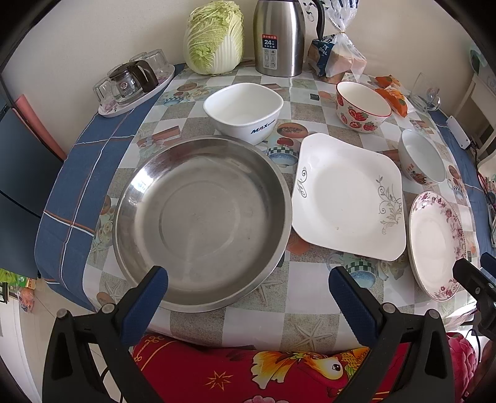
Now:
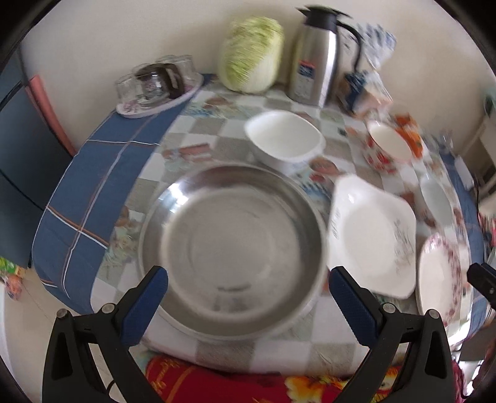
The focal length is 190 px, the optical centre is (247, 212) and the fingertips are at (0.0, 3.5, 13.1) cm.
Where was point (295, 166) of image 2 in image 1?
[257, 132]
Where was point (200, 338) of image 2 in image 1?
[173, 308]
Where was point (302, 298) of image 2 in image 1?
[267, 262]
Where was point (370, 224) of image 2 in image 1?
[346, 182]
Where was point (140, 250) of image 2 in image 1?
[115, 230]
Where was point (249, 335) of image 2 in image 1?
[218, 302]
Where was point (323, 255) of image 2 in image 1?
[287, 214]
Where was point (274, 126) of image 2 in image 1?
[234, 98]
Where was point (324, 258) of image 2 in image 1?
[288, 218]
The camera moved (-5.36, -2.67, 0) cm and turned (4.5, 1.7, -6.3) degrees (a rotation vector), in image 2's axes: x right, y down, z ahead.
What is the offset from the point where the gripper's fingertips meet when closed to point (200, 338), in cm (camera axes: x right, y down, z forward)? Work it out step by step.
Match in image 1: (173, 308)
Lens distortion: too large to triangulate
Depth by eye ≈ 16.5 cm
Right of the camera ≈ -4.9 cm
Down from the camera ≈ 13.2 cm
From the fingertips = (right, down, depth) - fingertips = (-4.9, 13.2, 16.5) - (0.0, 3.5, 13.1) = (-4.9, 9.7, 3.4) cm
Between the fingers? no
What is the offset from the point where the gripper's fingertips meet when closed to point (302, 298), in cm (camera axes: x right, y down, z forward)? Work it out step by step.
Match in image 1: (267, 262)
Lens distortion: too large to triangulate
Depth by eye ≈ 19.0 cm
Right of the camera ≈ 6.1 cm
Down from the camera ≈ 9.6 cm
From the fingertips = (right, down, depth) - fingertips = (6.1, 9.6, 19.0) - (0.0, 3.5, 13.1) = (6.1, 6.1, 5.9) cm
Between the fingers? no
